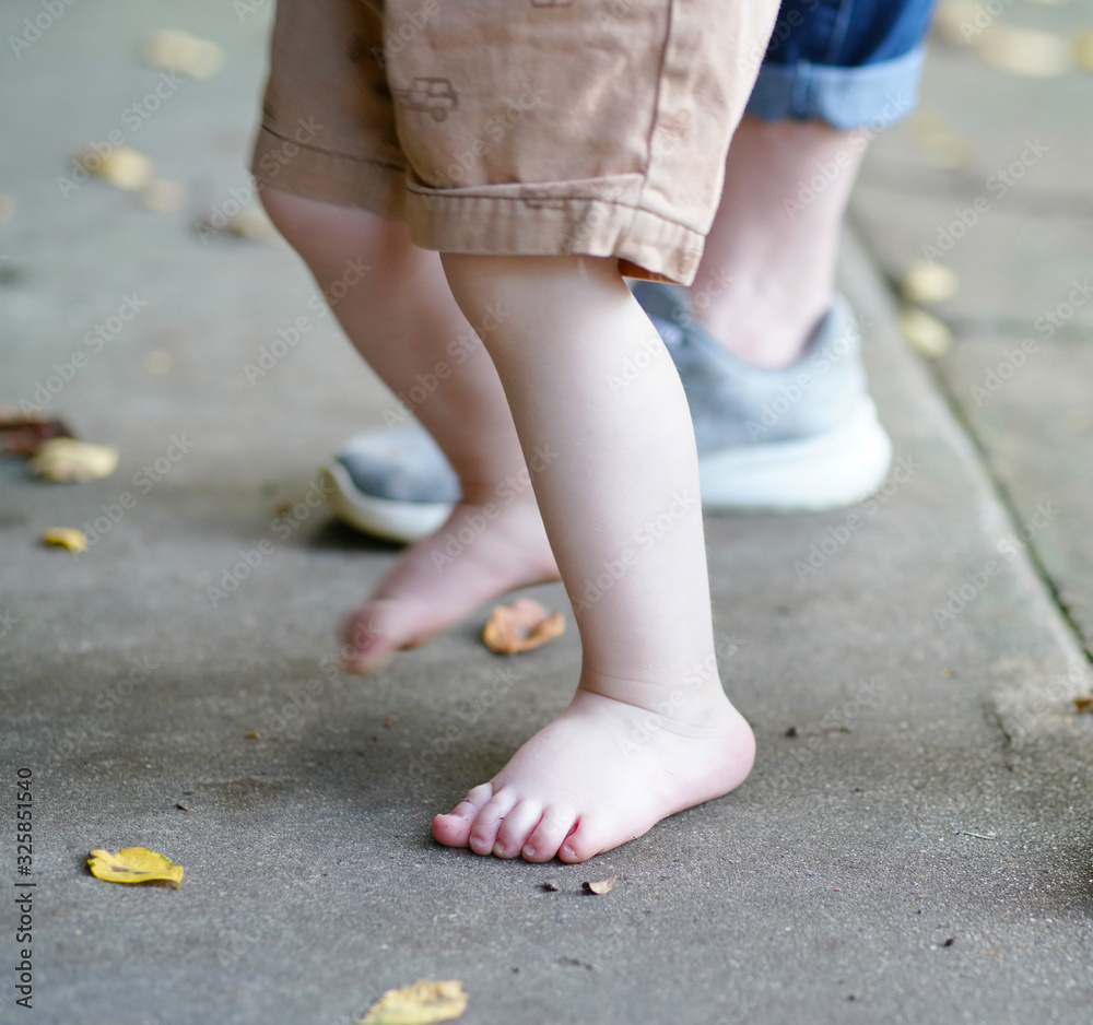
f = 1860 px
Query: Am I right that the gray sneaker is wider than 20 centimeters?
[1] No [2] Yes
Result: [1] No
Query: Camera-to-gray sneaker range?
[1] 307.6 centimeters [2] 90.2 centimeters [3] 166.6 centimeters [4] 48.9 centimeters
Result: [2] 90.2 centimeters
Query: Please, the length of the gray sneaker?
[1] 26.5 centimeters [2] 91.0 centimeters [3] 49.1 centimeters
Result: [1] 26.5 centimeters
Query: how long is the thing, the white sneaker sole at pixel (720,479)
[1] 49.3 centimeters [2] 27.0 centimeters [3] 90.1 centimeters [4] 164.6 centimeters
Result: [2] 27.0 centimeters
